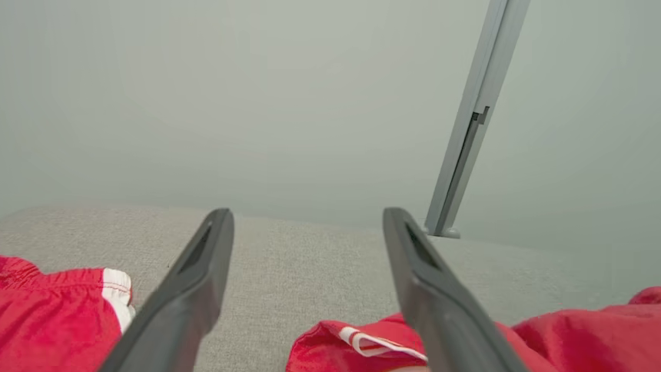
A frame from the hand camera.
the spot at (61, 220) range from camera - 40.8cm.
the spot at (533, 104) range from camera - 72.7cm.
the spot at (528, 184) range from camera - 79.2cm.
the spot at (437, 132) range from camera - 73.0cm.
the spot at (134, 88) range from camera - 65.4cm.
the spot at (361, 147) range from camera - 72.9cm.
